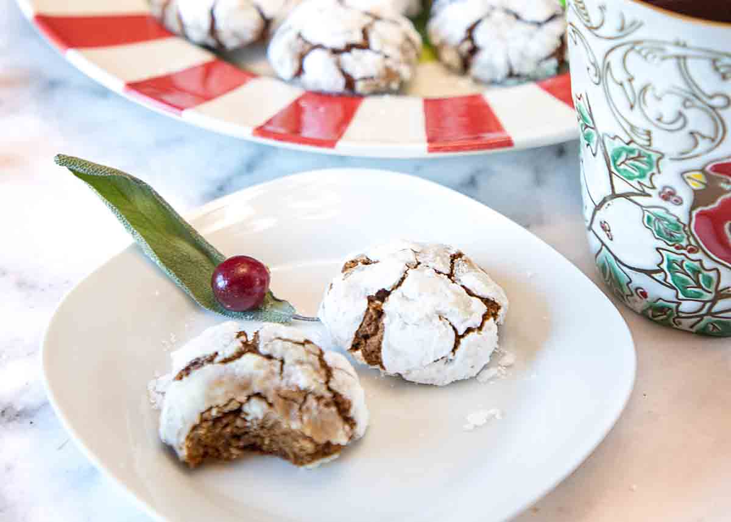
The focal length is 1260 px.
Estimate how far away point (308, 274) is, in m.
0.338
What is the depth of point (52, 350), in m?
0.296
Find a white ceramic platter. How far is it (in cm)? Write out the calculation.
Position in the image: (402, 415)
Endpoints: (42, 362), (630, 371)
Apparent size = sqrt((630 - 42)^2 + (371 - 362)^2) = 588 px
Real size ≈ 14.0 cm
Depth = focal length * real size / apparent size = 1260 * 14.0 / 588 = 30.0 cm
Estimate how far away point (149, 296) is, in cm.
31.9
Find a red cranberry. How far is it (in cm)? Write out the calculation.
Position in the image: (240, 283)
Endpoints: (213, 292), (268, 274)
Apparent size = sqrt((268 - 213)^2 + (292 - 274)^2) = 58 px
Real size ≈ 1.4 cm
Depth = focal length * real size / apparent size = 1260 * 1.4 / 58 = 30.4 cm
